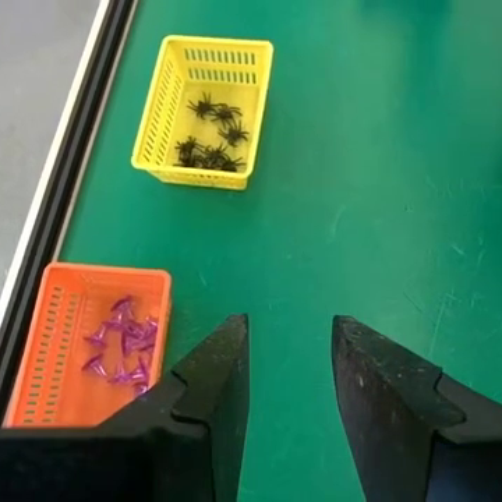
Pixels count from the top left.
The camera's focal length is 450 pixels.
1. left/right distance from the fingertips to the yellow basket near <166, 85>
left: 3.9 inches
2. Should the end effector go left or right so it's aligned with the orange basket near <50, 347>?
left
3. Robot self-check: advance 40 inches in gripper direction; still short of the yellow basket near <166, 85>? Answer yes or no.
no
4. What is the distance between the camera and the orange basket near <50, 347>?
15.6 inches
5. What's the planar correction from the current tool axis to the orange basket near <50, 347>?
left: 7.4 inches, down: 6.1 inches
